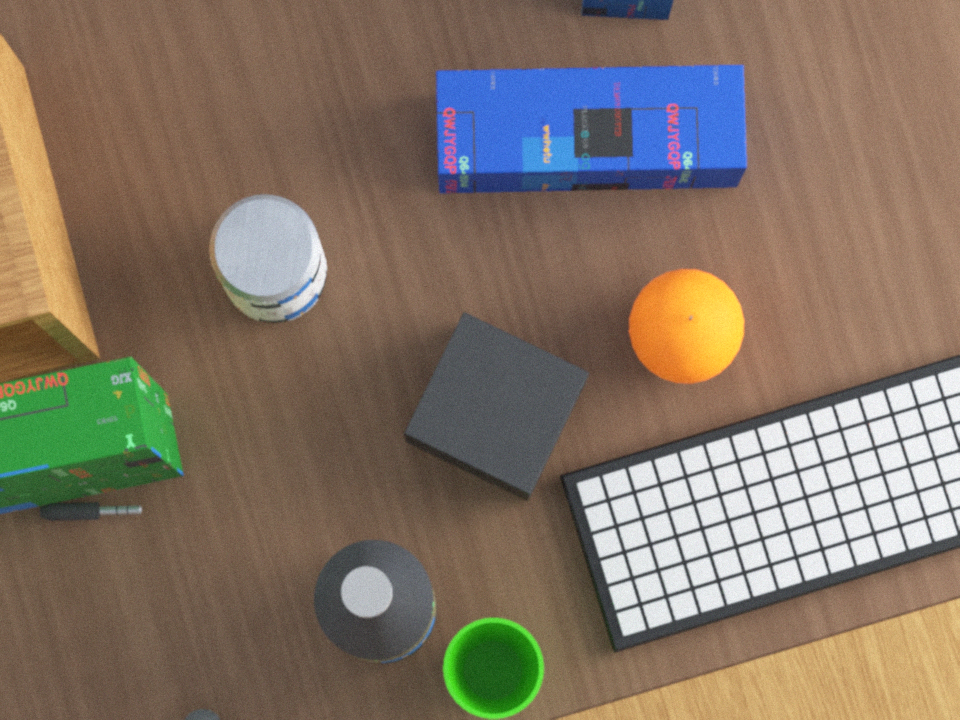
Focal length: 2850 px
Let me know the depth of the box at <495, 406>. (Unit: meters) No need to be exact.
=> Depth: 2.0 m.
How far off is the bottle at <375, 601> from the can at <268, 258>? (Unit: meters) No need to be exact.
=> The distance is about 0.3 m.
Estimate the camera's range to the can at <268, 258>. (Unit: meters) No need to be exact.
=> Roughly 1.9 m from the viewpoint.
